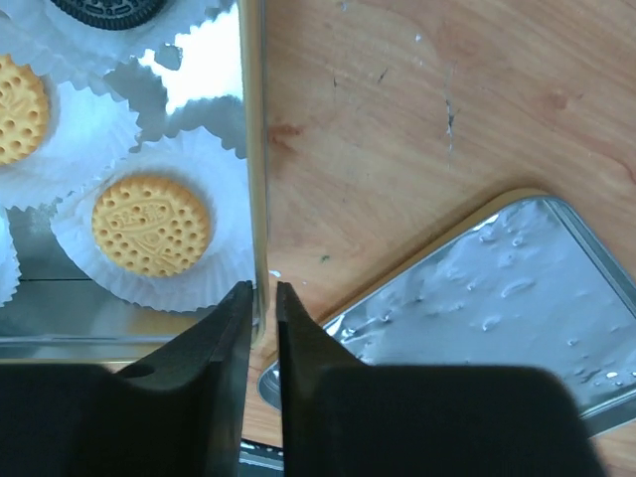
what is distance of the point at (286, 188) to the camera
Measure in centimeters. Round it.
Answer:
approx. 19cm
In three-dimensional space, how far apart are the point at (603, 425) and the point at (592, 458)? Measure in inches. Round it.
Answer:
approx. 13in
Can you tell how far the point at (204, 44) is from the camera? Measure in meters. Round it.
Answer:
approx. 0.14m
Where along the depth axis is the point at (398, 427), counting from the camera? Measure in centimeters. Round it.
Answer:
approx. 3cm
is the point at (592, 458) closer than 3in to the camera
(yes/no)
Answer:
yes
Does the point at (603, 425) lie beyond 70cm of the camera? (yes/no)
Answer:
no
